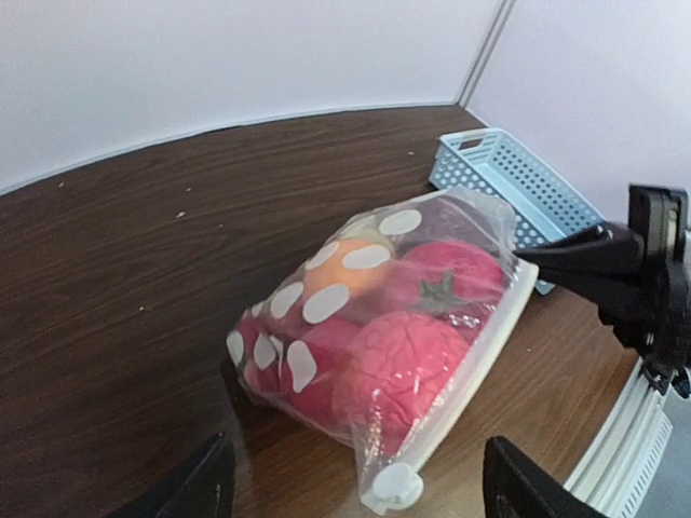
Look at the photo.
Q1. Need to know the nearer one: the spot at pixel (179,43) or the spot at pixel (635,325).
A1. spot at pixel (635,325)

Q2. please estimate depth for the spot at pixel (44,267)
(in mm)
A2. 323

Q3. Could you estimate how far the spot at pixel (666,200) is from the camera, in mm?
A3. 141

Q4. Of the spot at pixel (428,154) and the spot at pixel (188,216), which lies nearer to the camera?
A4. spot at pixel (188,216)

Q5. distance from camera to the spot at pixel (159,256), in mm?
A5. 377

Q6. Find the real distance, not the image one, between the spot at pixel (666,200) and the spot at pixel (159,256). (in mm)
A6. 456

